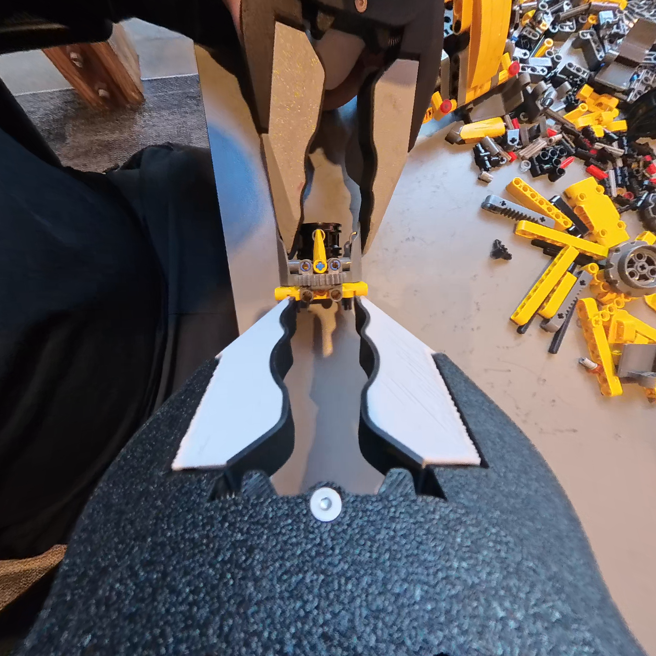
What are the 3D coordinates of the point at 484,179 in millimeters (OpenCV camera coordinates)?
(123, -117, 216)

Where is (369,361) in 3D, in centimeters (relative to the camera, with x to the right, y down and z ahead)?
(1.6, 1.3, 10.7)

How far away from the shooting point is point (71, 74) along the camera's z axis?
0.81 meters

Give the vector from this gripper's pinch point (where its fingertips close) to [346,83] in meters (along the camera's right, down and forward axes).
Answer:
(0.012, -0.141, 0.022)

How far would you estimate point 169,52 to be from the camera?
0.98 metres

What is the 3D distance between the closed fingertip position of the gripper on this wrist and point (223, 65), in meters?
0.22

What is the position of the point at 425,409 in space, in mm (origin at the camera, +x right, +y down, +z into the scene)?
(27, 22, 76)

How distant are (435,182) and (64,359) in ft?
0.95

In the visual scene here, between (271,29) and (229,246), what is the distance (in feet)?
0.38

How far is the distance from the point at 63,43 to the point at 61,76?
3.735 ft

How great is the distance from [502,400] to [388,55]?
22.0cm

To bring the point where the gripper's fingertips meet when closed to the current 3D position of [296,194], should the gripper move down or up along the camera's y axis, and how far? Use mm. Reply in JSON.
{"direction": "up", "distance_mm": 60}

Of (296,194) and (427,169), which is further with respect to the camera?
(427,169)

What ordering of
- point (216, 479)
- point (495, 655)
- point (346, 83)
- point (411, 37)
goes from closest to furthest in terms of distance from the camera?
point (495, 655) < point (216, 479) < point (411, 37) < point (346, 83)

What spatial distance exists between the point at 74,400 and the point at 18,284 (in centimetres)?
7.9

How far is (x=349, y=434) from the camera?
0.608 feet

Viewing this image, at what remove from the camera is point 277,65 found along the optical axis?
12.5 cm

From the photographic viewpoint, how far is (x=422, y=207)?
0.21 metres

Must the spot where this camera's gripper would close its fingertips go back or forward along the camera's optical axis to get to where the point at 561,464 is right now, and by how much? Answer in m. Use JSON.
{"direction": "forward", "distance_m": 0.037}

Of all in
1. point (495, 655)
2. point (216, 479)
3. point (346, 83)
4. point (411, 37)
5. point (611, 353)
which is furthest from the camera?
point (611, 353)

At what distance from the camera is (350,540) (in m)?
0.05

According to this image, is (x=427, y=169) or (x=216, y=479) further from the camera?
(x=427, y=169)

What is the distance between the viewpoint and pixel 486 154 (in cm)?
21.5

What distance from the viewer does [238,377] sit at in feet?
0.28

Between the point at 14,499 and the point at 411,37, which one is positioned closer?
the point at 411,37

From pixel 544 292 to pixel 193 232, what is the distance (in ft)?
1.06

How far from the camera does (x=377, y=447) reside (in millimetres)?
71
